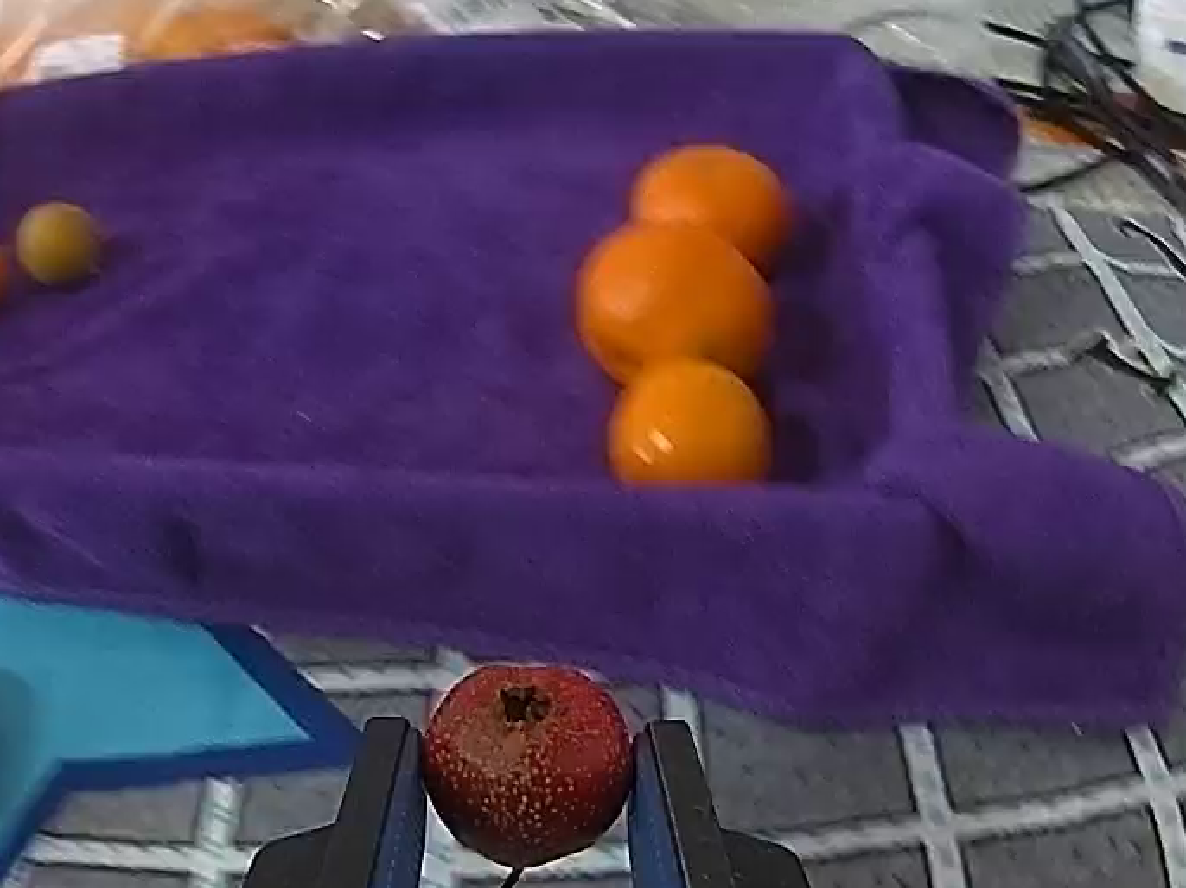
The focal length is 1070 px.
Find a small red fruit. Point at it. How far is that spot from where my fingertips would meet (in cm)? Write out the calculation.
Where the fingertips would meet: at (534, 776), depth: about 12.9 cm
Small red fruit: at (528, 743), depth: about 11.1 cm
Forward = object depth - fingertip depth = 11.1 - 12.9 = -1.8 cm
Right of the fingertips: about -0.1 cm
Down from the fingertips: about -0.9 cm
Straight-line distance = sqrt(forward^2 + right^2 + down^2) = sqrt((-1.8)^2 + (-0.1)^2 + (-0.9)^2) = 2.0 cm
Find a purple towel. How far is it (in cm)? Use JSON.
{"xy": [317, 401], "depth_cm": 25.5}
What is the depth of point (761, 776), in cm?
17.7
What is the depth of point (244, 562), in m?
0.20
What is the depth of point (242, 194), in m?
0.33
